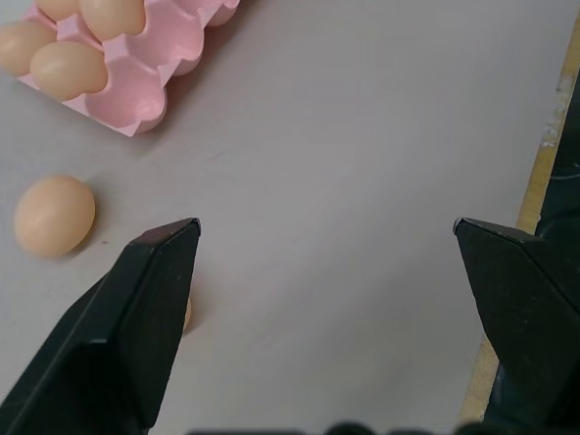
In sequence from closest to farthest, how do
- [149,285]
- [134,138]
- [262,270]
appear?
1. [149,285]
2. [262,270]
3. [134,138]

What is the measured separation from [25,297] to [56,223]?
54 mm

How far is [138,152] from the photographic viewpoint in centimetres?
24.6

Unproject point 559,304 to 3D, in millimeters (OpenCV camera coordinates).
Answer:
(46, 15, 65)

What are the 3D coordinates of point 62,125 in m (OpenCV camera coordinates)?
(-0.156, -0.063, 0.263)

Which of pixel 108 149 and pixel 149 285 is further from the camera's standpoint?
pixel 108 149

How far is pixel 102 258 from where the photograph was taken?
8.84 inches

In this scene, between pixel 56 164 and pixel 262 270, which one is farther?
pixel 56 164

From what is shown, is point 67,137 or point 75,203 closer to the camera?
point 75,203

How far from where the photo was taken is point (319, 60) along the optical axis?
245 mm

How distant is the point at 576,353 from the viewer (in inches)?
2.41

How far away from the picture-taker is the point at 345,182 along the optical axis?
0.215 m

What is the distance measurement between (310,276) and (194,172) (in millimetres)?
95

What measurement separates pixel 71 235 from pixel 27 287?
0.155ft

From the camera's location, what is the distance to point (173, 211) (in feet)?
0.745

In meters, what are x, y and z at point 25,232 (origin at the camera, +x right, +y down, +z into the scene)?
(-0.141, 0.008, 0.205)

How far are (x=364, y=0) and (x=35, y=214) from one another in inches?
9.46

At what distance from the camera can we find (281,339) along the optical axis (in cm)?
19.2

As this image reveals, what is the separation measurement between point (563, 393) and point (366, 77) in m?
0.207

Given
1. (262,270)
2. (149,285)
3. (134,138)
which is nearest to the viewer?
(149,285)

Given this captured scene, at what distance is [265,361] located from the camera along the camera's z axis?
0.190m

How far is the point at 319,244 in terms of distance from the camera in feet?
0.671

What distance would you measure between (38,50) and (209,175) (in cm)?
13.9
